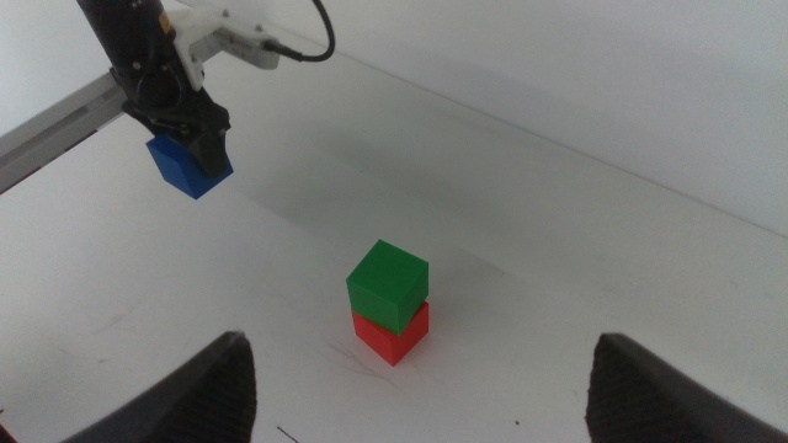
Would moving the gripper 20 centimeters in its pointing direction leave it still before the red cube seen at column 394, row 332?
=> yes
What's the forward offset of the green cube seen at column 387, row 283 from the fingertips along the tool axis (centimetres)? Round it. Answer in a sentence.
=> For the fingertips to be even with the green cube seen at column 387, row 283, the arm must advance 31 centimeters.
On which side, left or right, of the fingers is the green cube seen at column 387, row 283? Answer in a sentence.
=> To line up with the green cube seen at column 387, row 283, the gripper must shift left.
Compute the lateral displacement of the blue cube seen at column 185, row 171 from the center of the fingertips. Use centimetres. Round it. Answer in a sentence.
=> Centering the tool tip on the blue cube seen at column 185, row 171 calls for a sideways translation of 19 centimeters left.
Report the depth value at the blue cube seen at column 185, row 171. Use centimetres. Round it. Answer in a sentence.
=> From where the picture was taken, the blue cube seen at column 185, row 171 is about 49 centimeters away.
